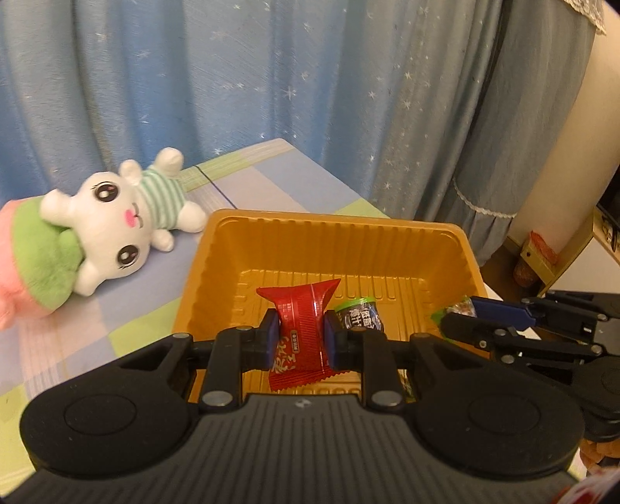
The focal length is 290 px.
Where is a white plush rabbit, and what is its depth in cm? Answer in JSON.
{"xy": [128, 216], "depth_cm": 27.1}
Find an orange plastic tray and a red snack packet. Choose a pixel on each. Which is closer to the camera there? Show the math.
Orange plastic tray: at (333, 240), depth ≈ 29.6 cm
Red snack packet: at (302, 330), depth ≈ 14.8 cm
Depths: 14.8 < 29.6
Answer: red snack packet
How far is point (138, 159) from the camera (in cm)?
46.8
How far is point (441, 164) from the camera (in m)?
1.113
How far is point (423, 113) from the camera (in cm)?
94.6
